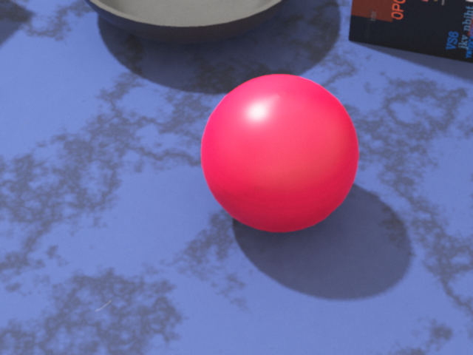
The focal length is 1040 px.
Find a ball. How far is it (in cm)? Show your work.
Pixel: (279, 153)
Edges: (224, 97), (335, 208)
Span in pixels = sqrt((335 - 224)^2 + (208 - 97)^2) = 157 px
Real span ≈ 6.5 cm
Depth = focal length * real span / span in pixels = 1040 * 6.5 / 157 = 43.1 cm
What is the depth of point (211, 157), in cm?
42.5
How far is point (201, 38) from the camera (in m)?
0.517
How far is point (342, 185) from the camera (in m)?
0.425
